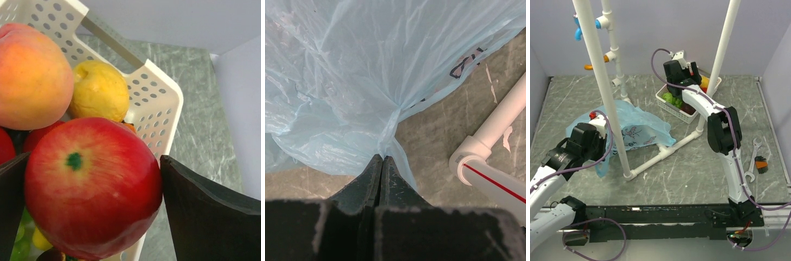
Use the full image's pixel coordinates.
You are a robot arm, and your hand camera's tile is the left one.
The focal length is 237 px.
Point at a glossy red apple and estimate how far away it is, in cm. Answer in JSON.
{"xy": [92, 190], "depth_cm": 9.9}
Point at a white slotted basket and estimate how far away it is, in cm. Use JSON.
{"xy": [162, 87], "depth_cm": 27.7}
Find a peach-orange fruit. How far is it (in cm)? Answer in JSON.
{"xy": [21, 76], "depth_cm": 14.5}
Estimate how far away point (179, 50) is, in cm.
42.9
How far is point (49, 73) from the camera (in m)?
0.16
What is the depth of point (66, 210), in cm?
9.9
